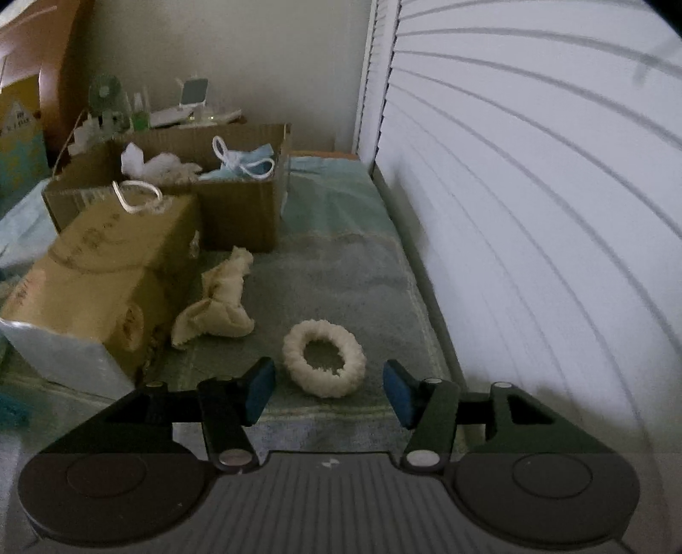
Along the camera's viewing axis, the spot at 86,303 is 5 inches out.
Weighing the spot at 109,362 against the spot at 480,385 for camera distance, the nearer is the spot at 109,362.
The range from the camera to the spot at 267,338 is 7 inches.
